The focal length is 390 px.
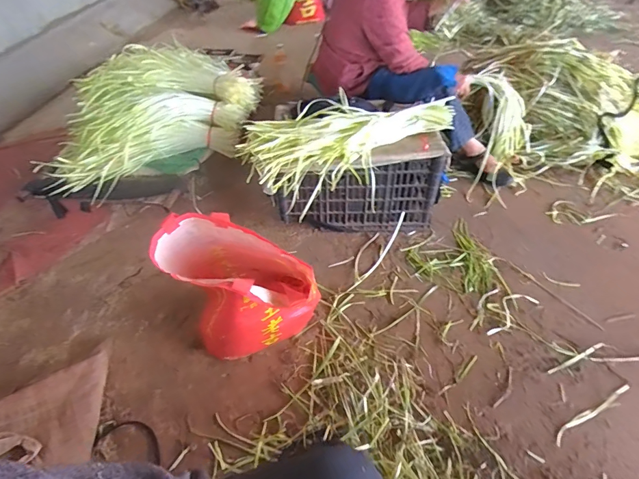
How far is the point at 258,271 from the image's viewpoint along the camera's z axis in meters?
1.026

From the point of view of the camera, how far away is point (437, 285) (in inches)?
44.23

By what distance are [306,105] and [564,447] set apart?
1.074 m

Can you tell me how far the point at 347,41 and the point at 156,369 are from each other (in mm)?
1211

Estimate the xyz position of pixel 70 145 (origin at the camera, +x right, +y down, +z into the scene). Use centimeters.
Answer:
(-82.0, -30.9, 126.5)

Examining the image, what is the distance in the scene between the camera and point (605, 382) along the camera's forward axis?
2.986 feet

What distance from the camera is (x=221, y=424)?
33.72 inches

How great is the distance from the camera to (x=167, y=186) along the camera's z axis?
123.5 cm

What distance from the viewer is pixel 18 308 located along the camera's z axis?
108.6cm

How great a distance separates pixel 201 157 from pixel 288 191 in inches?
17.22

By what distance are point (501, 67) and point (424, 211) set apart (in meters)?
0.751

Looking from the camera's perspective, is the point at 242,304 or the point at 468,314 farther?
the point at 468,314

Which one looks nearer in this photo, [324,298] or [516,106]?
[324,298]

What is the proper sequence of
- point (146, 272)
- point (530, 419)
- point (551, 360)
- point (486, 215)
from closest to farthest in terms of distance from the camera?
1. point (530, 419)
2. point (551, 360)
3. point (146, 272)
4. point (486, 215)

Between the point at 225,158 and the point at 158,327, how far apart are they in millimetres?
630

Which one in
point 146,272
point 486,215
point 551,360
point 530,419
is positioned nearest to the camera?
point 530,419

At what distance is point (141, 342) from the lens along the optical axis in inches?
39.50

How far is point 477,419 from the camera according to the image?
85.4cm

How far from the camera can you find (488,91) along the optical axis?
148.4 centimetres

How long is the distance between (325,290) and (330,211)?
0.916 feet

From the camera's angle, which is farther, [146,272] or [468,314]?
[146,272]

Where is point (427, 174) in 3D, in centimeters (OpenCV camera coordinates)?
(32.3, -19.2, 114.5)

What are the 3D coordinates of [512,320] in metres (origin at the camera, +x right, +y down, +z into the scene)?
(0.515, 0.217, 1.029)
